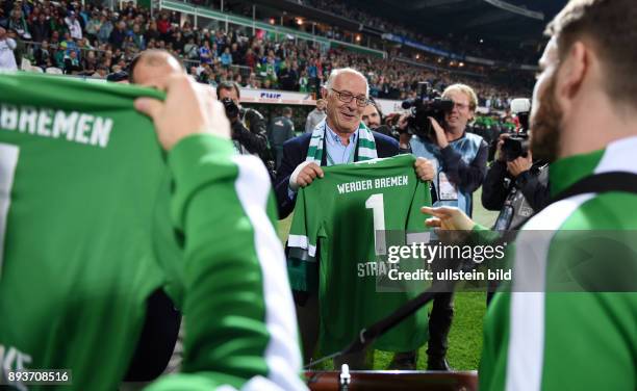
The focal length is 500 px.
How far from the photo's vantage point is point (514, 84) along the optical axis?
41.3 meters

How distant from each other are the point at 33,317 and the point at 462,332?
318 centimetres

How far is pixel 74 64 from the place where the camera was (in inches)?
386

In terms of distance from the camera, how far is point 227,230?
26.5 inches

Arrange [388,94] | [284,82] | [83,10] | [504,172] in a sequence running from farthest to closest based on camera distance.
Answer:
[388,94]
[284,82]
[83,10]
[504,172]

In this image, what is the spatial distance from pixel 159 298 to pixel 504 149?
1.74 m

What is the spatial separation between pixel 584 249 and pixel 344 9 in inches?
1217

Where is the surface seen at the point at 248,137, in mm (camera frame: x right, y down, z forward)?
(-550, -452, 3918)

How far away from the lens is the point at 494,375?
813 mm

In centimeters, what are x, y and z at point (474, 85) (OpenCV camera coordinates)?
(1151, -812, 3706)

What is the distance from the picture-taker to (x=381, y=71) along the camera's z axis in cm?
2853

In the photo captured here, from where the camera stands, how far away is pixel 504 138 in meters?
2.45

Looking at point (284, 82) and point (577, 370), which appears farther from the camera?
point (284, 82)

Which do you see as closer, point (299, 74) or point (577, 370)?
point (577, 370)

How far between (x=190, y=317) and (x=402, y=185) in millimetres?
1959

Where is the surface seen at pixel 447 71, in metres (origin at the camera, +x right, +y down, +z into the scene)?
(9.73, -9.41, 37.91)

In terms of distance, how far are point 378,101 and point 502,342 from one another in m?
18.9

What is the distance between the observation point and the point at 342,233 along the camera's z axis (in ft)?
8.16

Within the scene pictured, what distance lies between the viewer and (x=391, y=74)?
94.4 feet

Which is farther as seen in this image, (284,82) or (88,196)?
(284,82)

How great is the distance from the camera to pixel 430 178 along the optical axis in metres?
2.50

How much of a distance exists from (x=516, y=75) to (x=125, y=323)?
46.1 metres

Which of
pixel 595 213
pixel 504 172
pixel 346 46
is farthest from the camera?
pixel 346 46
